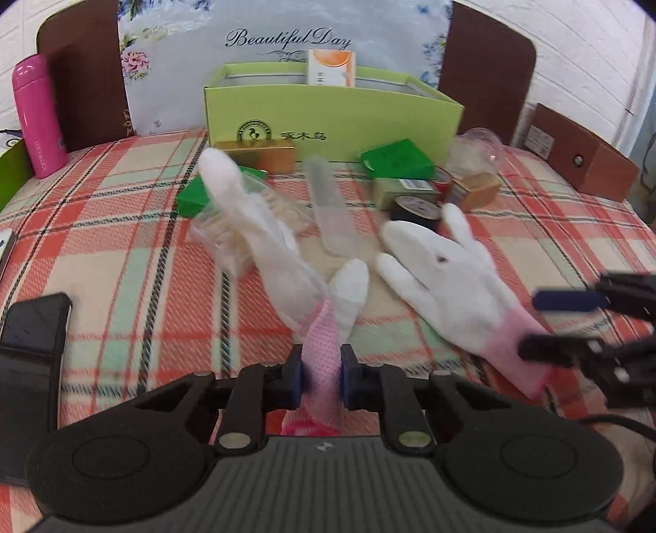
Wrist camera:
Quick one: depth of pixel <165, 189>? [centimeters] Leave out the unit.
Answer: 26.1
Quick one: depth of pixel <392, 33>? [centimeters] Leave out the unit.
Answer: 32.8
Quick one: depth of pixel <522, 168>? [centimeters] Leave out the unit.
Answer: 40.4
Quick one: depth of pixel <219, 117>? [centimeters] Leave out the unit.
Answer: 25.4
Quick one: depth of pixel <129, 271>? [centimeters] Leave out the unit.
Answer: 19.5
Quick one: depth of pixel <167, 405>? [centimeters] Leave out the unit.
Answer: 7.5
